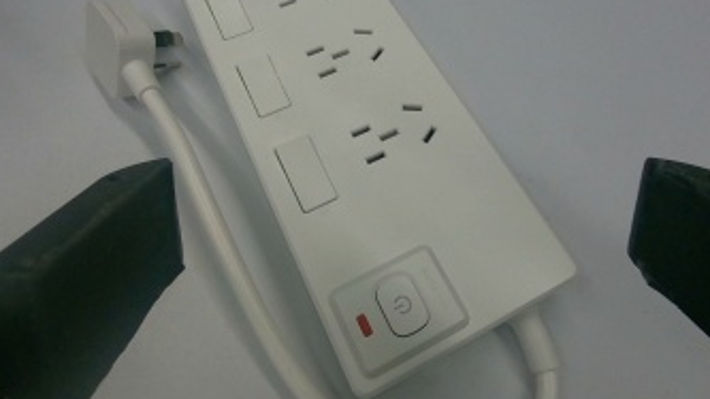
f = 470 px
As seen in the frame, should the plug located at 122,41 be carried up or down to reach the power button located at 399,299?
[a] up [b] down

b

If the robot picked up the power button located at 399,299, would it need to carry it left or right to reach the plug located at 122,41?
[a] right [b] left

b

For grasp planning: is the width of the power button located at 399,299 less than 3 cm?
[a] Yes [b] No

a

